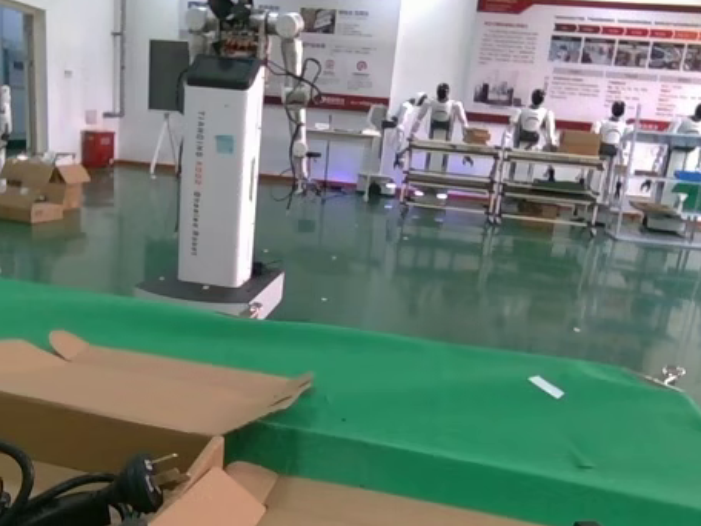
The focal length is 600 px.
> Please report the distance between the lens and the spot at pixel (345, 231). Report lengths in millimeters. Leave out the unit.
4953
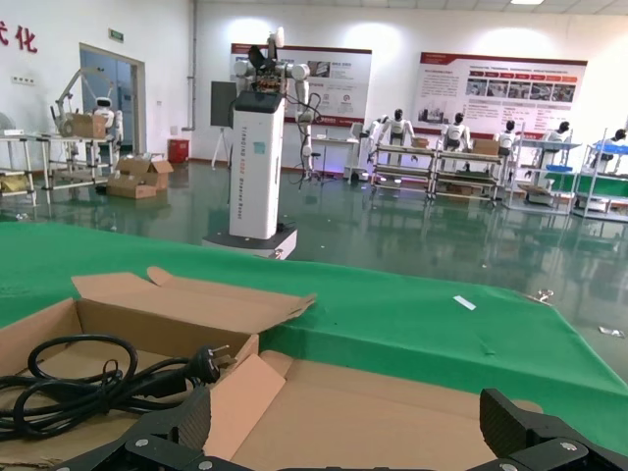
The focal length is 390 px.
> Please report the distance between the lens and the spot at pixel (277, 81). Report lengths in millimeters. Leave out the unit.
2499
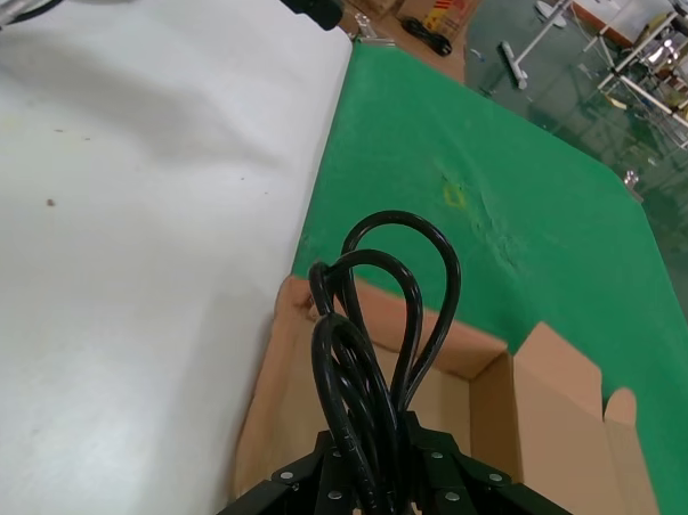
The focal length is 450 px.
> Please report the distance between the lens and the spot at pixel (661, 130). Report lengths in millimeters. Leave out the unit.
3728
